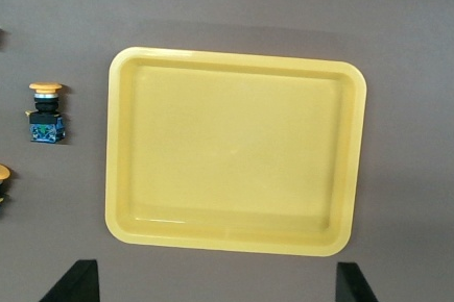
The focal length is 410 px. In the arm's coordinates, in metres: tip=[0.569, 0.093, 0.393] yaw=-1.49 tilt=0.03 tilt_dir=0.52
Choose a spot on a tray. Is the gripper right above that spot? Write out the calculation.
Tray: pixel (235, 150)
Where the gripper would land: (241, 142)
Gap right in the picture ~ -0.009 m
Gap up in the picture ~ -0.010 m
Picture right, in the arm's axes = (cos(yaw), sin(yaw)) = (cos(-1.49), sin(-1.49)) = (0.081, -0.997)
Picture up, in the arm's axes = (-sin(yaw), cos(yaw)) = (0.997, 0.081)
Move = gap right * picture right + gap up * picture up = -0.009 * (0.081, -0.997) + (-0.010) * (0.997, 0.081) = (-0.011, 0.008) m
New position = tip + move = (0.569, 0.093) + (-0.011, 0.008) = (0.558, 0.101) m
Distance to move = sqrt((-0.011)**2 + 0.008**2) = 0.014 m
Lined up (within 0.02 m)? 0.014 < 0.02, so yes
